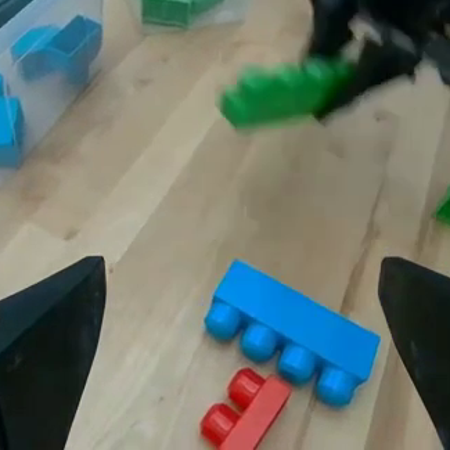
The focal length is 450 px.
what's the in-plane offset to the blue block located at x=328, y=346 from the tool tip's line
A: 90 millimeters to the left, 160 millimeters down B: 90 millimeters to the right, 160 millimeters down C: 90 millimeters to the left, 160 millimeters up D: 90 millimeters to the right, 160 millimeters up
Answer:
B: 90 millimeters to the right, 160 millimeters down
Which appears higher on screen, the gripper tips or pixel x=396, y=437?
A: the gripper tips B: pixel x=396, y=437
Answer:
A: the gripper tips
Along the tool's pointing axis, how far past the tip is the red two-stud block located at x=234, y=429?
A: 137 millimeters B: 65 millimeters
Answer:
A: 137 millimeters
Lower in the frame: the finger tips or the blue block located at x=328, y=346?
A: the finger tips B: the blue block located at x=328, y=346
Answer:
B: the blue block located at x=328, y=346
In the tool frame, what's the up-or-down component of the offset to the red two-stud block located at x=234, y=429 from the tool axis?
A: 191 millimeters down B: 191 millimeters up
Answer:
A: 191 millimeters down
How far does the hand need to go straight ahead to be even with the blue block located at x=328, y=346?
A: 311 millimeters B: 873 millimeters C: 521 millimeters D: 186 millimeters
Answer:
D: 186 millimeters
